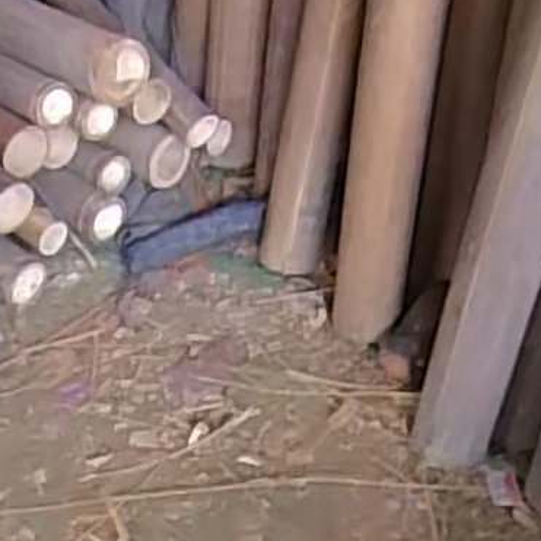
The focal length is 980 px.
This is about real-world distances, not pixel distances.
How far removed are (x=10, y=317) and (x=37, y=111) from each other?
0.778 feet

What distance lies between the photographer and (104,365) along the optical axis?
1078 millimetres

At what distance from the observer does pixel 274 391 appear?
104.2cm

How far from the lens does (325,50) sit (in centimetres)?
109.9

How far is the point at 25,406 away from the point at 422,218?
1.508 feet

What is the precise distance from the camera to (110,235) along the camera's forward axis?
1212 millimetres

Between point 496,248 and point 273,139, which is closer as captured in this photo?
point 496,248

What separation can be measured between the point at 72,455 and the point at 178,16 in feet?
2.100

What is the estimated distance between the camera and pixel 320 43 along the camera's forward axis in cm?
110.1

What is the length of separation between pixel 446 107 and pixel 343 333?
10.75 inches

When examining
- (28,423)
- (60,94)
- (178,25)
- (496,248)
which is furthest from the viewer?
(178,25)

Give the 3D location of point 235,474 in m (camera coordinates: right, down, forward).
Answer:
(-0.034, 0.193, 0.952)

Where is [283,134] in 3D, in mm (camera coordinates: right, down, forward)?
(16, -163, 1167)

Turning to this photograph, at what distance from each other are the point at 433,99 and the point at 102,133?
0.409 metres

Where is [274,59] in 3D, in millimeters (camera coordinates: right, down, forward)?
(5, -258, 1178)

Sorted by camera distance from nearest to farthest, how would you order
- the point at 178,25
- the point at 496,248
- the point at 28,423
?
the point at 496,248 → the point at 28,423 → the point at 178,25

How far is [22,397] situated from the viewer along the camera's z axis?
102.7cm

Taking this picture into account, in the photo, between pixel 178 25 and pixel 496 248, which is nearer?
pixel 496 248

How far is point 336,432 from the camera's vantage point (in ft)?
3.277

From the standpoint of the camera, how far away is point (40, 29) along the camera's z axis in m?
1.108

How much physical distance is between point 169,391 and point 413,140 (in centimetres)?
36.9

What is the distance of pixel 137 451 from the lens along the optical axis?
3.205ft

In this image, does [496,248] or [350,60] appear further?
[350,60]
